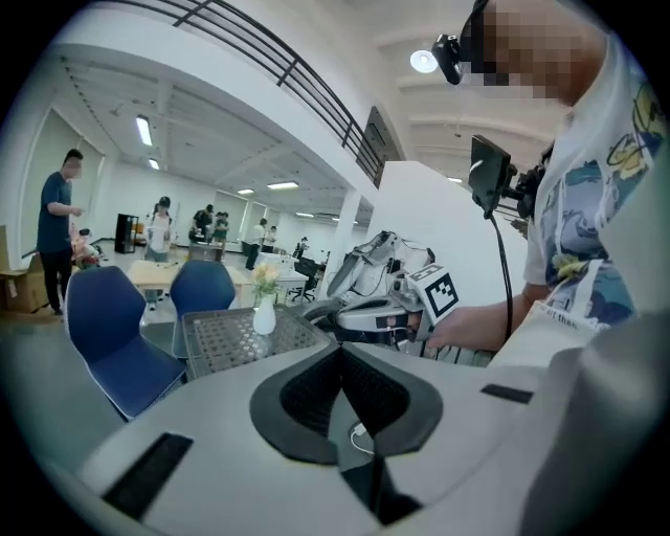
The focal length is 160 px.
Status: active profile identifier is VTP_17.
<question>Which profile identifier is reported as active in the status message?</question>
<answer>The active profile identifier is VTP_17.</answer>
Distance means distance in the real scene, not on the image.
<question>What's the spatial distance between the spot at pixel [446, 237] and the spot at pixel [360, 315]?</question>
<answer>The vector from the spot at pixel [446, 237] to the spot at pixel [360, 315] has a length of 3.60 meters.</answer>
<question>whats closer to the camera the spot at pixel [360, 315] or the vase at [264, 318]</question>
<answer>Of the spot at pixel [360, 315] and the vase at [264, 318], the camera is closer to the spot at pixel [360, 315].</answer>
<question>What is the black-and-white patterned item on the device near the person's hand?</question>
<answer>A square fiducial marker.</answer>
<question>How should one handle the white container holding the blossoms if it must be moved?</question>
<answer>It should be grasped gently around its body and kept upright so that it does not tip over.</answer>
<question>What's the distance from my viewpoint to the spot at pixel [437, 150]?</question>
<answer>The z-distance from the camera to the spot at pixel [437, 150] is 4.40 meters.</answer>
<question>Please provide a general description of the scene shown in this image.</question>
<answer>The image shows a spacious, white-walled indoor room with an upper balcony, viewed through a wide-angle lens. Blue chairs and a tabletop are visible nearby, and a person in a patterned shirt stands close to the camera on the right. Several other people are standing farther back in the room.</answer>
